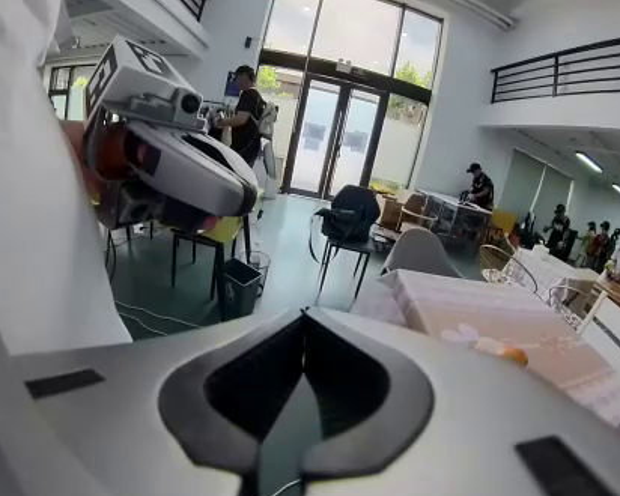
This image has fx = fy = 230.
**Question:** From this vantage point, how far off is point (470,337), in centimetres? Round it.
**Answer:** Seen from the camera, point (470,337) lies at a depth of 53 centimetres.

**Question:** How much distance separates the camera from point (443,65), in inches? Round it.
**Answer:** The depth of point (443,65) is 123 inches.

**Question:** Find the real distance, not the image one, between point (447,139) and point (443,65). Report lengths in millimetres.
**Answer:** A string stretched from point (447,139) to point (443,65) would measure 1484 millimetres.

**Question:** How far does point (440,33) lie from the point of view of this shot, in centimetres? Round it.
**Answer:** The estimated depth of point (440,33) from the camera is 299 centimetres.

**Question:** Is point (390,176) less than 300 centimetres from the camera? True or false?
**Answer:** False.

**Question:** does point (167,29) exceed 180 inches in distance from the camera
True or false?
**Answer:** False.

